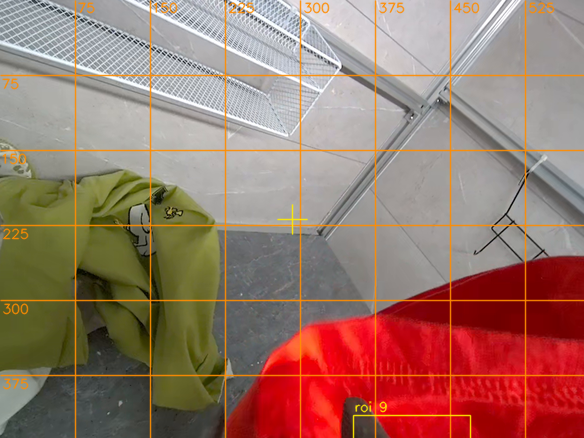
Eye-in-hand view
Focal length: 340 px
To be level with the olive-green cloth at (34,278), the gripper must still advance 227 millimetres.
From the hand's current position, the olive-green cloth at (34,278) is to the left.
